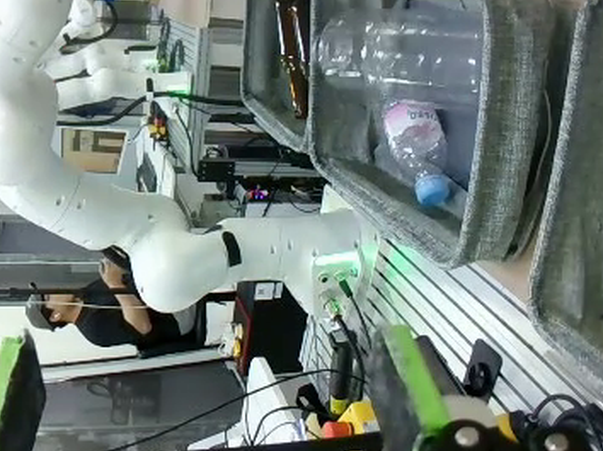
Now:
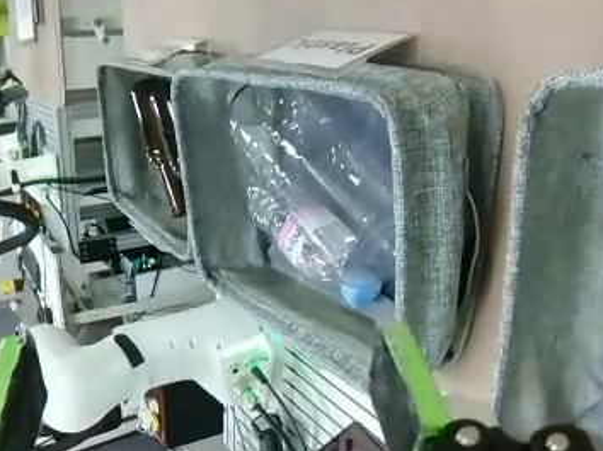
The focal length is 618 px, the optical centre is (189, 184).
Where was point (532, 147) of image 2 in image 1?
[588, 36]
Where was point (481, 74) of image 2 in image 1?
[571, 0]
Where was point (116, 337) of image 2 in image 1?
[222, 233]
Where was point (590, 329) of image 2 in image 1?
out of view
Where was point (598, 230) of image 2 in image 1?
out of view
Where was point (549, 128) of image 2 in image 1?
out of view
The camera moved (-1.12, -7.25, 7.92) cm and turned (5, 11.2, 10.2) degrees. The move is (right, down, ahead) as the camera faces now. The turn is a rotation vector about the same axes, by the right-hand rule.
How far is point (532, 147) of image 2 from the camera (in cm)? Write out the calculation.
Match in image 1: (588, 36)
Lens distortion: too large to triangulate
Estimated depth: about 26.0 cm
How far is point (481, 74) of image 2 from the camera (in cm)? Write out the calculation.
Match in image 1: (571, 0)
Lens distortion: too large to triangulate
Estimated depth: about 37.7 cm
